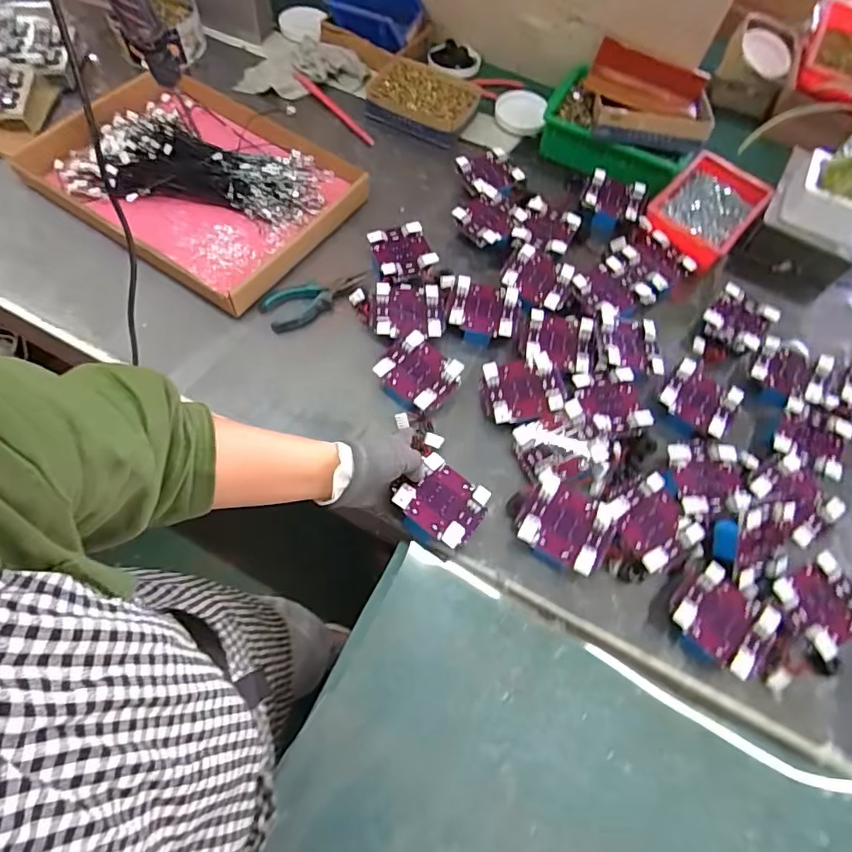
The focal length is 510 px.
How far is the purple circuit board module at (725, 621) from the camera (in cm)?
54.4
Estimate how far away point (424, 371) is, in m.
0.64
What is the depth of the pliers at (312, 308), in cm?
71.7
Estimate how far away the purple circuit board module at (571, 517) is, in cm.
58.3
